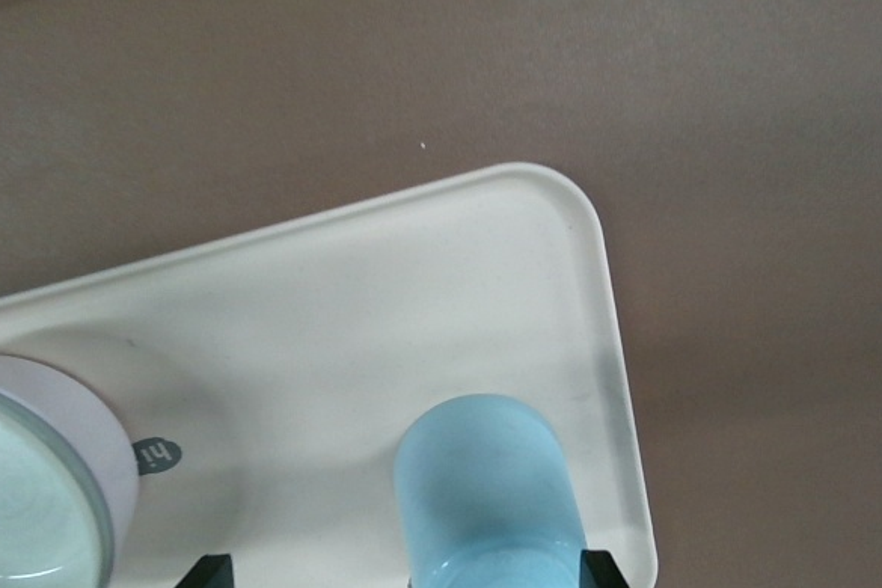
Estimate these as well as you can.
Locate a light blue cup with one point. (492,528)
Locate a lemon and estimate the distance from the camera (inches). Not in this picture
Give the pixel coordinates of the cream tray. (602,275)
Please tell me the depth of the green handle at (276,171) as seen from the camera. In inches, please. Green handle not found
